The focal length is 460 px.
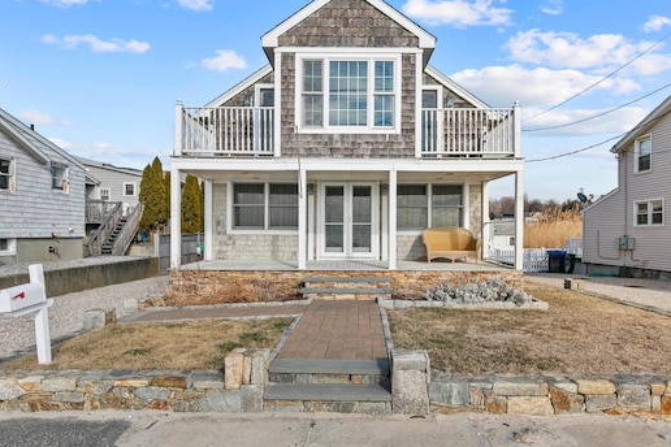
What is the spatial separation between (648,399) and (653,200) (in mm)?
14447

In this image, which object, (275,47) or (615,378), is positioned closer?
(615,378)

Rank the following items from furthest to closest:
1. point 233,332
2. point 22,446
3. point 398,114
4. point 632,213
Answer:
point 632,213, point 398,114, point 233,332, point 22,446

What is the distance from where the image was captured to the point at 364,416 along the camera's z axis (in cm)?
428

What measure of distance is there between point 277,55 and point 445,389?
860 cm

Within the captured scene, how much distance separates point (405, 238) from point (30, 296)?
8.59 metres

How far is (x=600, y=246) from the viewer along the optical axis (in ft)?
61.2

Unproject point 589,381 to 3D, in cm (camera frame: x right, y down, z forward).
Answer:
(241, 150, 420)

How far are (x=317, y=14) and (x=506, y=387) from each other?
9057mm

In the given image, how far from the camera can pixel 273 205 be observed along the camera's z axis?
12245mm

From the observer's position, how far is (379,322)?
22.9ft

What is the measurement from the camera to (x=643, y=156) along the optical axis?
16.5 m

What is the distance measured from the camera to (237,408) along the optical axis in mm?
4421

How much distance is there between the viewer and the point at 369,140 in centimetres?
1038

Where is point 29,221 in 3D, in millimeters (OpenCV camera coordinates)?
(-9838, -70, 15357)

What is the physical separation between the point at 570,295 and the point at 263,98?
30.1 feet

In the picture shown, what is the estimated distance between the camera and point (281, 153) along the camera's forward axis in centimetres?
1054

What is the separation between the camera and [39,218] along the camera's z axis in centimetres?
1586

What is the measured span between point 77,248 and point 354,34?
1341cm

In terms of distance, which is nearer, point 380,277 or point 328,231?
point 380,277

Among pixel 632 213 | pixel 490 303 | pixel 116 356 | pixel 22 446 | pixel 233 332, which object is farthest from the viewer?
pixel 632 213

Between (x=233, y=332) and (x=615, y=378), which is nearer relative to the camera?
(x=615, y=378)

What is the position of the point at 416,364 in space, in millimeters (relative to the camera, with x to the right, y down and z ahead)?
(770, 1326, 4264)
